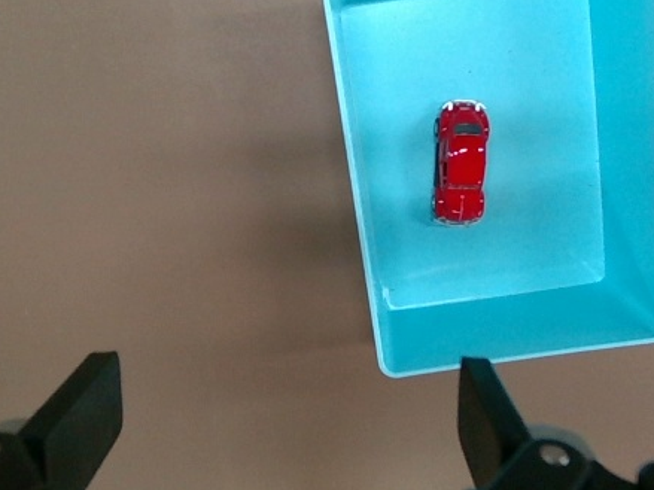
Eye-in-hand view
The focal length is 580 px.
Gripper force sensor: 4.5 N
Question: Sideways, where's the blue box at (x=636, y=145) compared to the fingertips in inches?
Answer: right 10.3

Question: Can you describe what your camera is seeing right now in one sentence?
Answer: I see a small red toy car in a light blue tray on a plain brown surface, with the two dark fingers of my gripper at the bottom of the view.

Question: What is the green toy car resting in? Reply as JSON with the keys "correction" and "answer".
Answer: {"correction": "The toy car is red, not green.", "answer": "a light blue tray"}

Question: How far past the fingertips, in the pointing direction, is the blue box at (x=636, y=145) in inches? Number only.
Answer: 12.1

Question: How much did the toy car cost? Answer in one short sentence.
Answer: I can't tell its price from a photo.

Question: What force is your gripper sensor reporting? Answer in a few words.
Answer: 4.5 N

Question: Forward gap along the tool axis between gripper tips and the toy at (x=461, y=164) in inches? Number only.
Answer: 13.4

